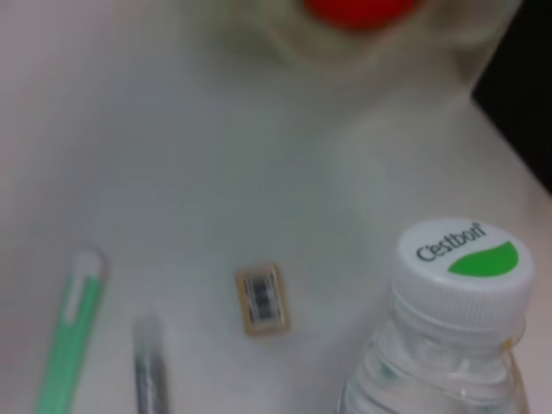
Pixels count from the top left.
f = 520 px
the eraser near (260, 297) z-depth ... 10.6 inches
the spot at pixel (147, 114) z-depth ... 12.0 inches
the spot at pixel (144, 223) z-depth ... 11.4 inches
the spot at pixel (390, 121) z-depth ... 11.5 inches
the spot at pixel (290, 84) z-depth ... 11.9 inches
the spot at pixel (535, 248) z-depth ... 10.7 inches
